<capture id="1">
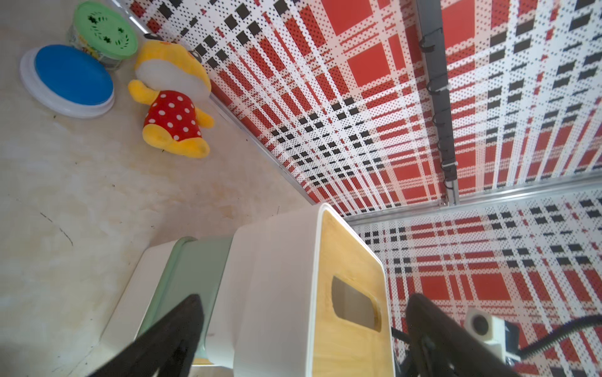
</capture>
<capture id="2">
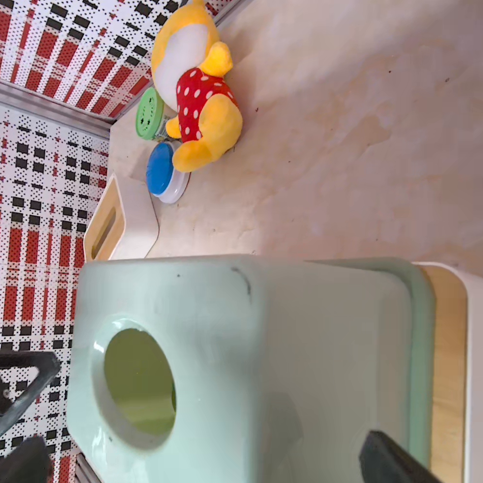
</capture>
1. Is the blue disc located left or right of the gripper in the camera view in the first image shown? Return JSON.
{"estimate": "left"}
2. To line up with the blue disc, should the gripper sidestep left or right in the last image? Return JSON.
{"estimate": "left"}
